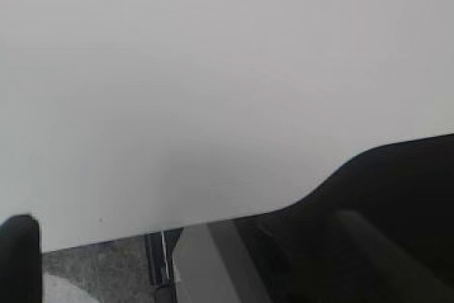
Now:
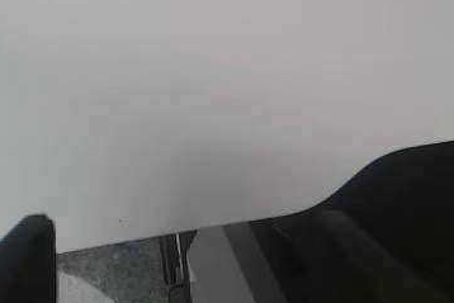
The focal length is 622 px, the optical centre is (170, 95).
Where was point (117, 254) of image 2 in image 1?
[102, 254]
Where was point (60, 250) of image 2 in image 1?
[44, 249]
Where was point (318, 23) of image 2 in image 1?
[302, 21]
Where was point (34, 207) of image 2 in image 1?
[19, 208]
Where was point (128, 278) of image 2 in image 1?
[114, 278]
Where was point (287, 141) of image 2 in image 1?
[271, 139]
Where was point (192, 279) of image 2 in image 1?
[177, 279]
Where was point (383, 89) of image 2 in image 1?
[366, 87]
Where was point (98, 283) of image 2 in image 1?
[83, 284]
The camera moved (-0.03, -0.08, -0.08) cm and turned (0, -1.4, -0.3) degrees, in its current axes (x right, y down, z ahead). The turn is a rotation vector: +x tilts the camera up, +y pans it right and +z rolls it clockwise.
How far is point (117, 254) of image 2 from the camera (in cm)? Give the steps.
Match in image 1: (102, 254)
Lens distortion: small
With the camera's turn undone = (102, 254) rotated by (0, 1.4, 0.3) degrees = (117, 253)
Parallax in y = 253 - 254 = -1 px, too small to triangulate
Depth ≈ 105.2 cm
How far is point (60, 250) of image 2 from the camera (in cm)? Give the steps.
Match in image 1: (44, 249)
Lens distortion: small
With the camera's turn undone = (44, 249) rotated by (0, 1.4, 0.3) degrees = (59, 248)
Parallax in y = 248 - 250 = -2 px, too small to triangulate
Depth ≈ 31.5 cm
